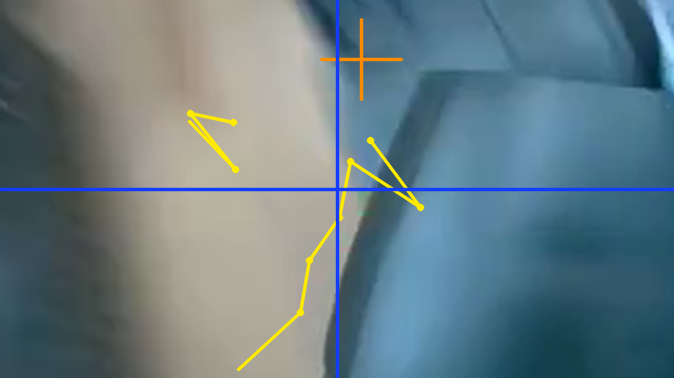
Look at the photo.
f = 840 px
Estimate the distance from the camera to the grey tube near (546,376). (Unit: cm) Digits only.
6.7
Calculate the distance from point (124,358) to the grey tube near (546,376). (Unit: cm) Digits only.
15.2
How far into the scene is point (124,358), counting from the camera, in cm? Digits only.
20.1
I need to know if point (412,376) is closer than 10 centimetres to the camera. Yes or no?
Yes.
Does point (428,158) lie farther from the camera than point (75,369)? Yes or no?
No.
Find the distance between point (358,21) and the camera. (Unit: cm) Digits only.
19.8
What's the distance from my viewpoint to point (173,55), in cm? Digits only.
21.7
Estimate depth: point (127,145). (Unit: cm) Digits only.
21.5
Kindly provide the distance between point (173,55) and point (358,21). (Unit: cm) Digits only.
4.9
